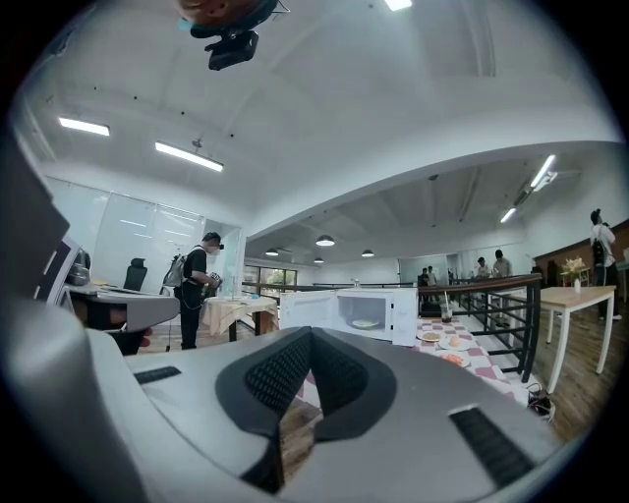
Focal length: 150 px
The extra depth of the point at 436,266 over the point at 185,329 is 7.6 ft.
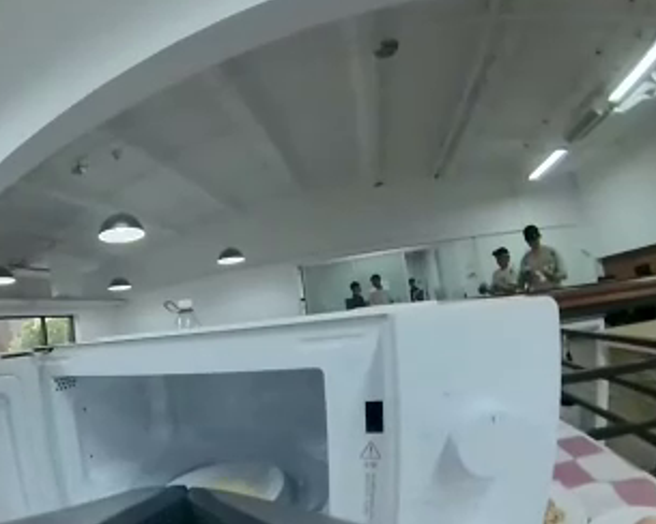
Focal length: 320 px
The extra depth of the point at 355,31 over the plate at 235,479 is 6.1 ft.
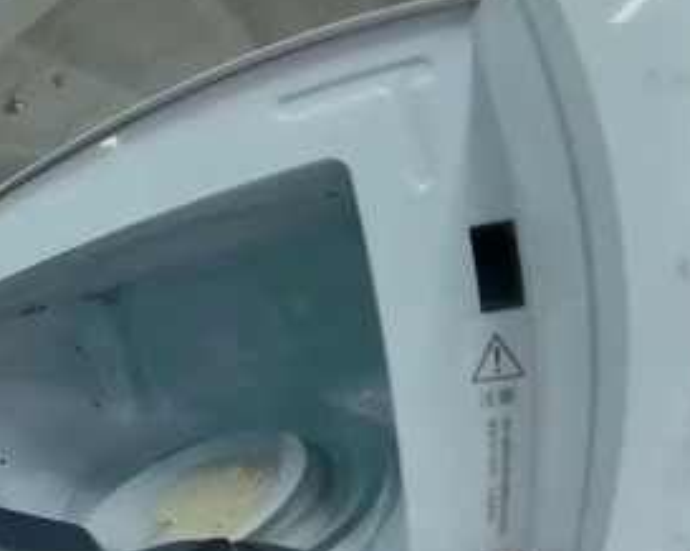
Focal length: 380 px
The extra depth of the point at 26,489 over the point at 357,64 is 0.3 ft.
